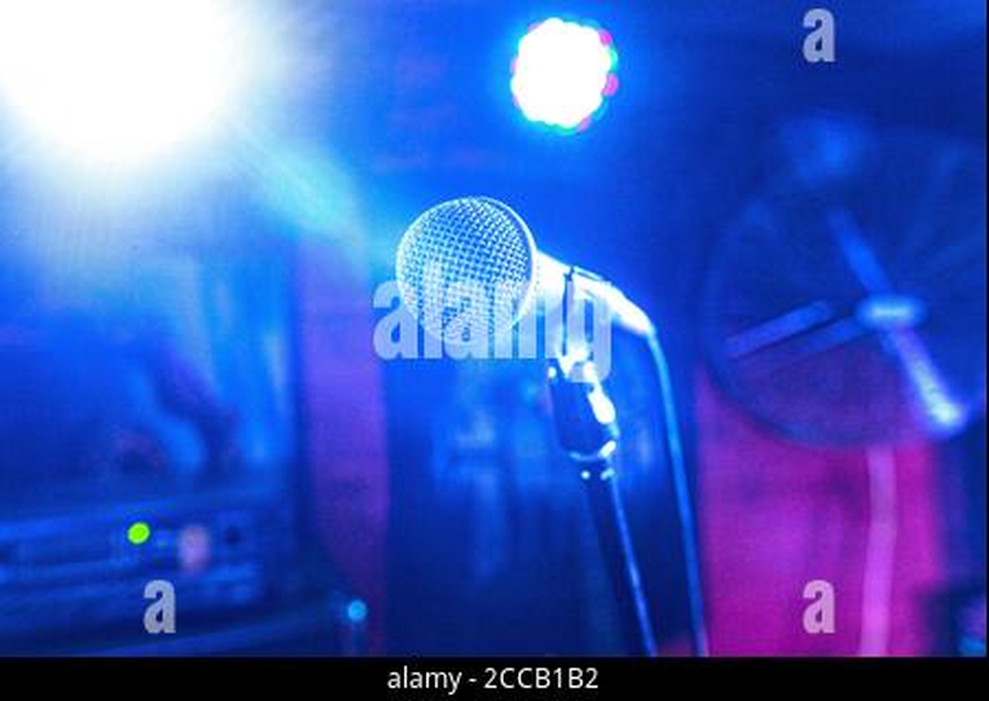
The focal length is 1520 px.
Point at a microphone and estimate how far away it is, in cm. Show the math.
Position in the image: (495, 275)
Edge pixels: (398, 251), (651, 324)
Span in pixels = √((651 - 398)² + (324 - 251)²) = 263 px
Actual span ≈ 9.3 cm
Depth = focal length · actual span / span in pixels = 1520 · 9.3 / 263 = 53.7 cm
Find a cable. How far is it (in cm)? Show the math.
Position in the image: (682, 497)
Edge pixels: (653, 330), (704, 655)
Span in pixels = √((704 - 653)² + (655 - 330)²) = 329 px
Actual span ≈ 14.1 cm
Depth = focal length · actual span / span in pixels = 1520 · 14.1 / 329 = 65.1 cm
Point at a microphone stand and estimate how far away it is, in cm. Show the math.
Position in the image: (601, 486)
Edge pixels: (565, 354), (647, 655)
Span in pixels = √((647 - 565)² + (655 - 354)²) = 312 px
Actual span ≈ 11.6 cm
Depth = focal length · actual span / span in pixels = 1520 · 11.6 / 312 = 56.5 cm
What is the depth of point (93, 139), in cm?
60.2
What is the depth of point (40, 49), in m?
0.594
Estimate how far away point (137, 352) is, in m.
0.612
